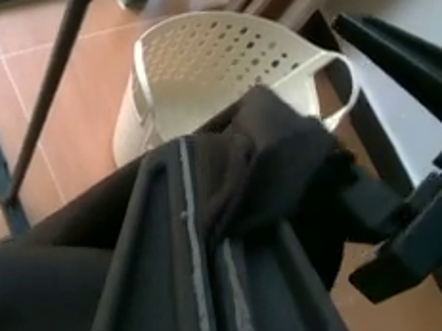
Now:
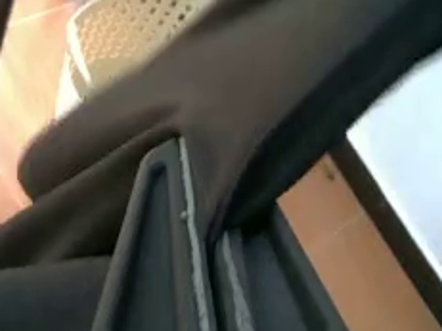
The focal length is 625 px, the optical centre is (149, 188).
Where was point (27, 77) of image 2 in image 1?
[91, 91]
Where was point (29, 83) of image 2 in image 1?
[93, 97]
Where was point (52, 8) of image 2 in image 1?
[123, 25]
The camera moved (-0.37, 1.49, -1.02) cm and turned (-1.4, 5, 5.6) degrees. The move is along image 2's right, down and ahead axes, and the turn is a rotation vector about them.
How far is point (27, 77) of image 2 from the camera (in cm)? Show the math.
Same point in image 1: (91, 91)
Lens distortion: small
Corrected for the turn = (91, 91) rotated by (1.4, -5, -5.6) degrees = (25, 83)
Parallax in y = 83 - 77 = 6 px, too small to triangulate
Depth by eye ~ 147.1 cm
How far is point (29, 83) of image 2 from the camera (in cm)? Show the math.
Same point in image 1: (93, 97)
Lens distortion: small
Corrected for the turn = (93, 97) rotated by (1.4, -5, -5.6) degrees = (28, 89)
Parallax in y = 89 - 83 = 6 px, too small to triangulate
Depth by eye ~ 146.8 cm
